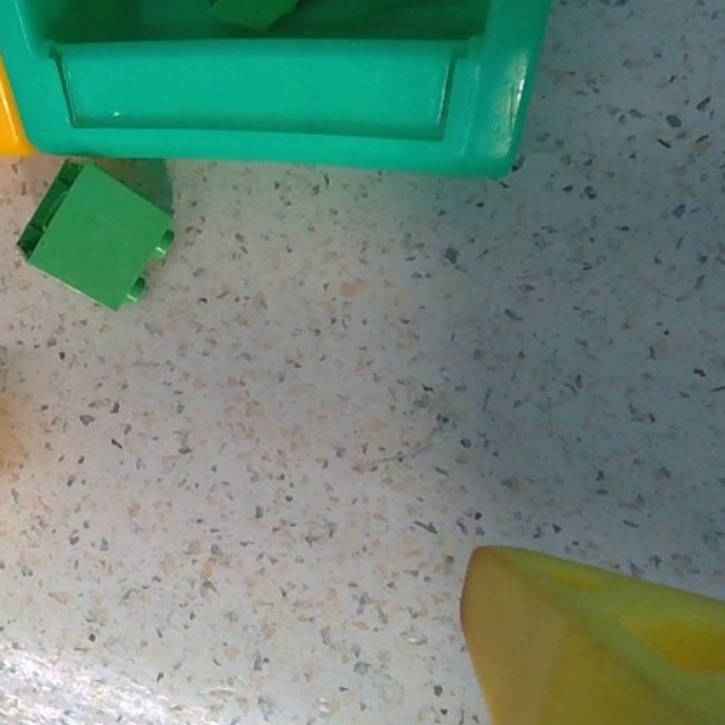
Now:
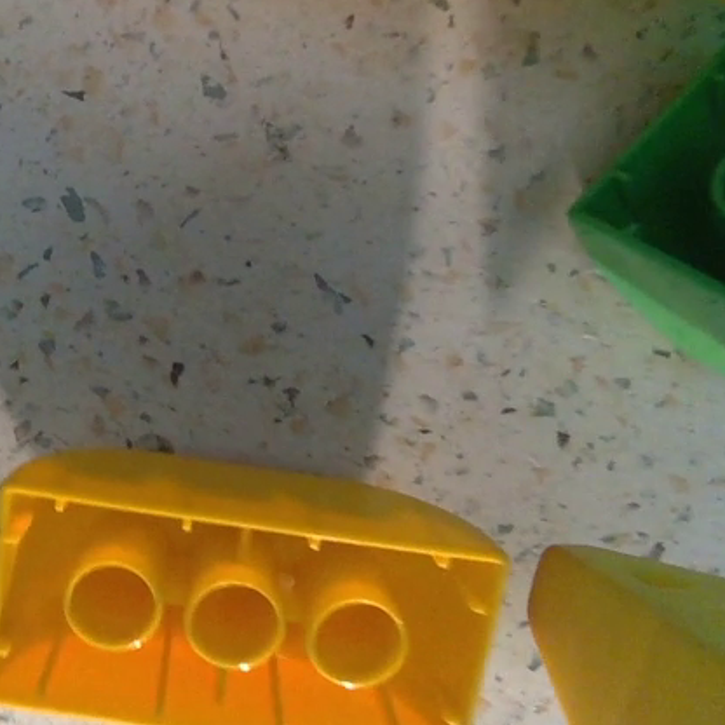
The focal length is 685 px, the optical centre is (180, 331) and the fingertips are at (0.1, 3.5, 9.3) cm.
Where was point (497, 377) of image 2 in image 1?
[29, 331]
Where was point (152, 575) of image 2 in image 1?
out of view
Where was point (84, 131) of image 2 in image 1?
out of view
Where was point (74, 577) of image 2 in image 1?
out of view
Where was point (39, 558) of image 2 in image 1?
out of view
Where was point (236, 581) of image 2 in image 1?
out of view
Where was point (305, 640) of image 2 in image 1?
out of view
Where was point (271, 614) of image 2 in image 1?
out of view
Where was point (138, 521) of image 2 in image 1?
out of view
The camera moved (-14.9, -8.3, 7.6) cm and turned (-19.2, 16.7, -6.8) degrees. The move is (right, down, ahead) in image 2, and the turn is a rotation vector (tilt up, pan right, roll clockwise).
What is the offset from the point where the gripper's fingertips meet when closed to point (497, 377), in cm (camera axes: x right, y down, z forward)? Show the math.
Same point in image 1: (29, 331)
Lens distortion: small
Without the rotation = (29, 331) rotated by (19.2, -16.7, 6.8) degrees = (-206, 40)
Shift in x = -206 − 497 = -703 px
Pixels from centre = -206 − 180 = -386 px
Depth = (focal length × move right − pixels from centre × move ahead) ÷ shift = (685 × (-14.9) − (-386) × 7.6) ÷ (-703) = (-10206.5 − (-2933.6)) ÷ (-703) = -7272.9 ÷ (-703) = 10.3 cm
Right of the camera = (x − centre x) × depth ÷ focal length = (497 − 180) × 10.3 ÷ 685 = 4.8 cm
Down from the camera = (y − centre y) × depth ÷ focal length = (377 − 331) × 10.3 ÷ 685 = 0.7 cm
From the fingertips = (right, down, depth) − fingertips = (4.8, 0.7, 10.3) − (0.1, 3.5, 9.3) = (4.7, -2.8, 1.0) cm
Is that point where the fingertips would close? no
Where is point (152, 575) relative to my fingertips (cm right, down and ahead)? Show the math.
Same point in image 1: out of view, so can't triangulate
Depth by eye ≈ 8.8 cm
Right of the camera = (x − centre x) × depth ÷ focal length = (152 − 180) × 8.8 ÷ 685 = -0.4 cm
Down from the camera = (y − centre y) × depth ÷ focal length = (575 − 331) × 8.8 ÷ 685 = 3.1 cm
From the fingertips = (right, down, depth) − fingertips = (-0.4, 3.1, 8.8) − (0.1, 3.5, 9.3) = (-0.5, -0.4, -0.5) cm
Is that point where the fingertips would close? yes
